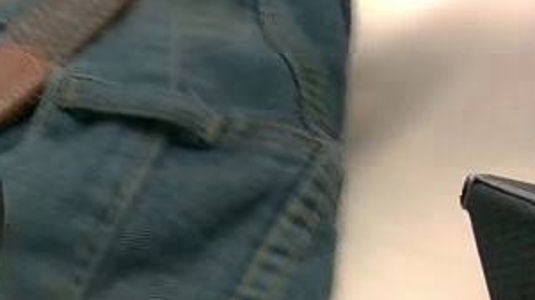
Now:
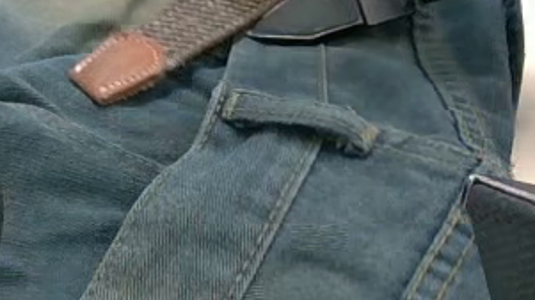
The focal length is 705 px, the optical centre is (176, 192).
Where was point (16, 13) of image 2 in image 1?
out of view
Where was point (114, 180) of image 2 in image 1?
out of view
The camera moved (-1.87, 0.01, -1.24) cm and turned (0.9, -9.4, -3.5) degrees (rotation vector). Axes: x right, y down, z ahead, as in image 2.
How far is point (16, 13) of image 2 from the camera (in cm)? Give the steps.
Same point in image 1: out of view, so can't triangulate
Estimated depth: about 37.1 cm
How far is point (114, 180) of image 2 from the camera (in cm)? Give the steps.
Same point in image 1: out of view, so can't triangulate
Estimated depth: about 26.4 cm
